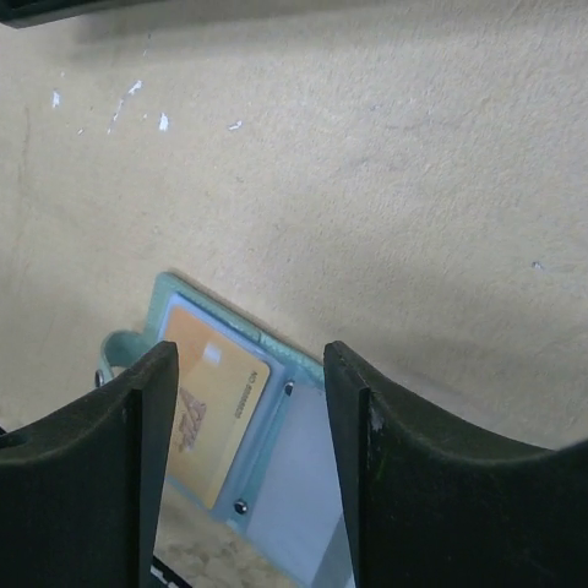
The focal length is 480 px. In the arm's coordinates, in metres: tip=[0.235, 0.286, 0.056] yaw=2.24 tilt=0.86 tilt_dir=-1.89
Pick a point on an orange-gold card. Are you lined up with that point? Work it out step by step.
Orange-gold card: pixel (223, 379)
Going straight down, the gripper lands at: (313, 321)
Error right in the image ≈ -0.042 m
Error up in the image ≈ -0.033 m
Image right, in the arm's axes = (cos(yaw), sin(yaw)) = (cos(2.24), sin(2.24)) = (-0.620, 0.784)
Image up, in the arm's axes = (-sin(yaw), cos(yaw)) = (-0.784, -0.620)
Move = error right × image right + error up × image up = -0.042 × (-0.620, 0.784) + (-0.033) × (-0.784, -0.620) = (0.052, -0.012) m
New position = tip + move = (0.235, 0.286) + (0.052, -0.012) = (0.287, 0.274) m
Distance to move = √(0.052² + (-0.012)²) = 0.053 m
Lined up (within 0.02 m)? 0.053 ≥ 0.02, so no
